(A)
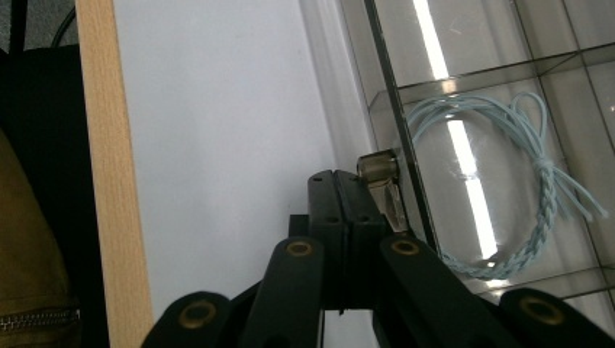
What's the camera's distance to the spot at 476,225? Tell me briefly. About 4.4 inches from the camera.
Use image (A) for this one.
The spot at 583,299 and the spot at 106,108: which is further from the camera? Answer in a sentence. My answer is the spot at 106,108.
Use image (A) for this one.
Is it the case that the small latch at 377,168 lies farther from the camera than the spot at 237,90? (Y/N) N
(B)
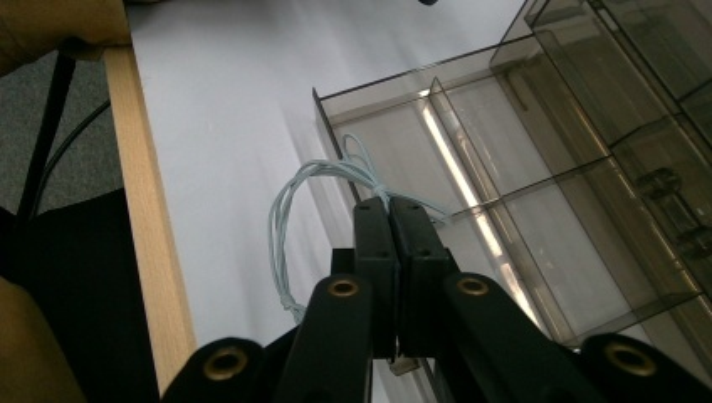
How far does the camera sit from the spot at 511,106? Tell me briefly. About 8.3 inches.
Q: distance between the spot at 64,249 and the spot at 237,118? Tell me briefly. Around 7.5 inches.
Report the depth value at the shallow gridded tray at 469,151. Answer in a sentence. The camera is 7.9 inches from the shallow gridded tray at 469,151.
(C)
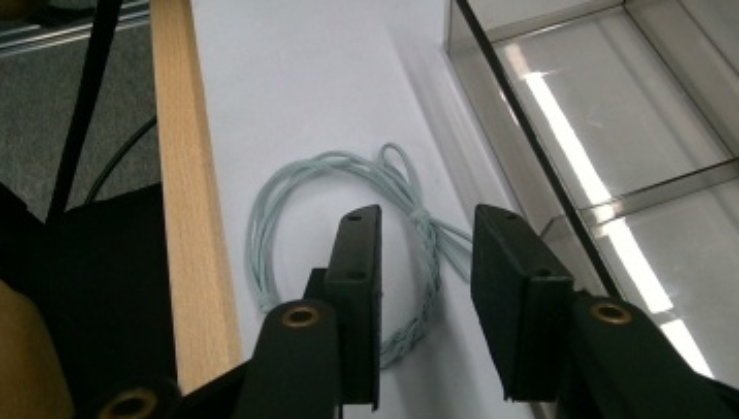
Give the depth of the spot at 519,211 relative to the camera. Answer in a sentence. That's 5.1 inches.
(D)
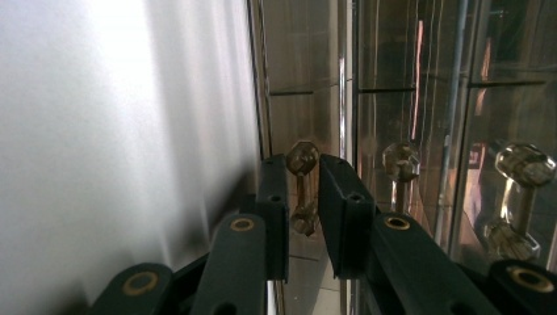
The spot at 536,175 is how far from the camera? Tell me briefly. 3.0 inches from the camera.
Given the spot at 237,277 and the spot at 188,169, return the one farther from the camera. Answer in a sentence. The spot at 188,169 is more distant.
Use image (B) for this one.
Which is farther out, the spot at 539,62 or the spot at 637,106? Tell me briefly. Looks like the spot at 539,62.
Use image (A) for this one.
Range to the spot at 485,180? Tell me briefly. Depth: 4.5 inches.
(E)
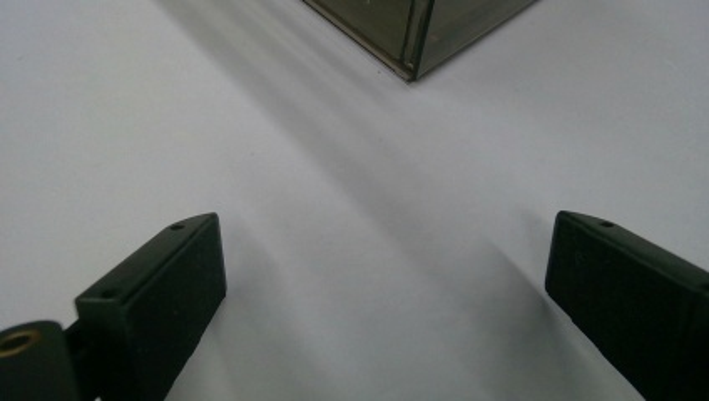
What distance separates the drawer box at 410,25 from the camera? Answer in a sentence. I'd estimate 4.7 inches.
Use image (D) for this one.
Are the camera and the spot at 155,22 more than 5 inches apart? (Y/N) N
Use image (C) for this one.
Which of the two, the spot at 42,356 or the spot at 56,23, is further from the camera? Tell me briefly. The spot at 56,23, by depth.
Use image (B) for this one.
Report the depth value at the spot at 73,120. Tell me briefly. Somewhere near 34.5 inches.
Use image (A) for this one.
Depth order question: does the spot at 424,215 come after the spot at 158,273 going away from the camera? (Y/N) N
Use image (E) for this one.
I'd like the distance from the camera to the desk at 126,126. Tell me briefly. 4.9 inches or so.
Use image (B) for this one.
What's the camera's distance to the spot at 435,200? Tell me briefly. Looks like 7.4 inches.
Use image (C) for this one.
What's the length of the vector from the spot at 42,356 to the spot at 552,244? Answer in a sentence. It's about 9.1 inches.
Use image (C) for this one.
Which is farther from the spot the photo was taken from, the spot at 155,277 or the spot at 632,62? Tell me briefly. The spot at 155,277.
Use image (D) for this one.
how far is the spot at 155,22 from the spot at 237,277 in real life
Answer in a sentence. I'd say 2.1 inches.
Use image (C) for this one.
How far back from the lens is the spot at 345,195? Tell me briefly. Maybe 5.4 inches.
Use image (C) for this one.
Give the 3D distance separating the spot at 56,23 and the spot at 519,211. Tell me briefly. About 52.2 inches.
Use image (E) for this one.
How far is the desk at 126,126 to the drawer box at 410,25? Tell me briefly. Roughly 4.1 inches.
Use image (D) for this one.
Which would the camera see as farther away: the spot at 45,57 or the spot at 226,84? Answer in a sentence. The spot at 226,84, it's more distant.
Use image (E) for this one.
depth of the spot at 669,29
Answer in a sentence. Its depth is about 6.3 inches.
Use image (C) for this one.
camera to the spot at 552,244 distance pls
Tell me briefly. About 4.8 inches from the camera.
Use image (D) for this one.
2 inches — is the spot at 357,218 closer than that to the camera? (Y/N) N
